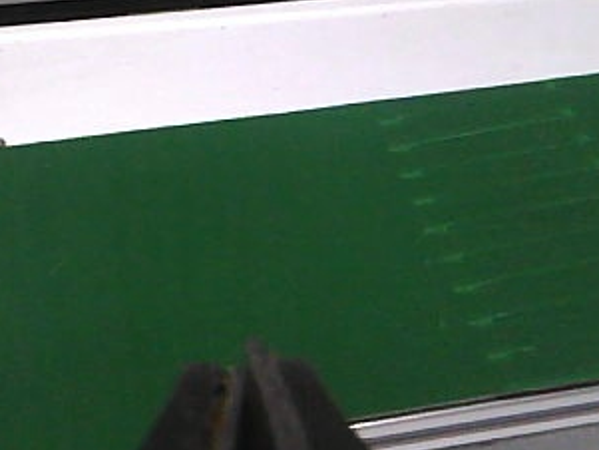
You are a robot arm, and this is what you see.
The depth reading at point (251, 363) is 11.7 cm.
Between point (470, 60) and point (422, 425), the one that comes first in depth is point (422, 425).
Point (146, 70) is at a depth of 53.2 cm.
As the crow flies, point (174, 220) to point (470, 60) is 24.9 cm.
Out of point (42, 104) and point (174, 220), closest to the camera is point (174, 220).
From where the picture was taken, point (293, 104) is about 51.5 cm away.
